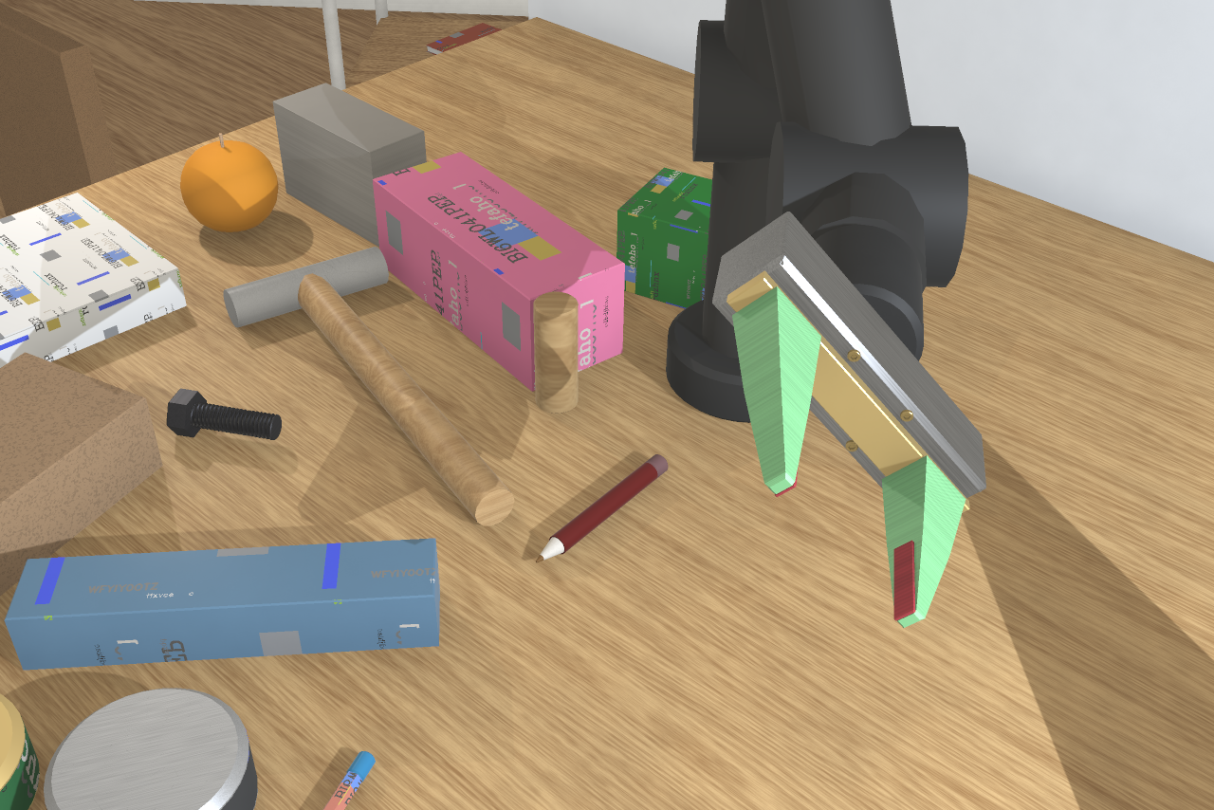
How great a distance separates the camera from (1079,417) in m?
0.82

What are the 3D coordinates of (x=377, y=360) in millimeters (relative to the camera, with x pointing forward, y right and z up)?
(814, -143, 27)

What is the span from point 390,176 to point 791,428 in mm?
550

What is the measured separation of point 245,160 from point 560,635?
0.48 meters

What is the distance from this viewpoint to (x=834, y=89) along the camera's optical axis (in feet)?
1.98

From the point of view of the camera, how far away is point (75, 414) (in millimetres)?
724

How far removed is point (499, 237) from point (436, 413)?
13.9 cm

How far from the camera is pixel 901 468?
0.51 m

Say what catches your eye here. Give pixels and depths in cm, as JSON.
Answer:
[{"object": "hammer", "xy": [376, 367], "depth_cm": 81.1}, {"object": "cylinder", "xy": [556, 352], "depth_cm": 78.7}]

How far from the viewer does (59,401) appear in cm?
73.4

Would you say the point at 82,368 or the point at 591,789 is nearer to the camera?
the point at 591,789

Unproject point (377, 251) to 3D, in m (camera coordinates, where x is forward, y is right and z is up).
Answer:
(0.918, -0.161, 0.108)

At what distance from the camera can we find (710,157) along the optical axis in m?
0.72

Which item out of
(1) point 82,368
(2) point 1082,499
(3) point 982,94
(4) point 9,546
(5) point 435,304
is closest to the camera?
(4) point 9,546

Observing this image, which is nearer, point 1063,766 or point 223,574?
point 1063,766

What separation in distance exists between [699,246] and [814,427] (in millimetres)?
154

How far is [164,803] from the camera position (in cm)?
54.4

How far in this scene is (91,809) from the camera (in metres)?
0.54
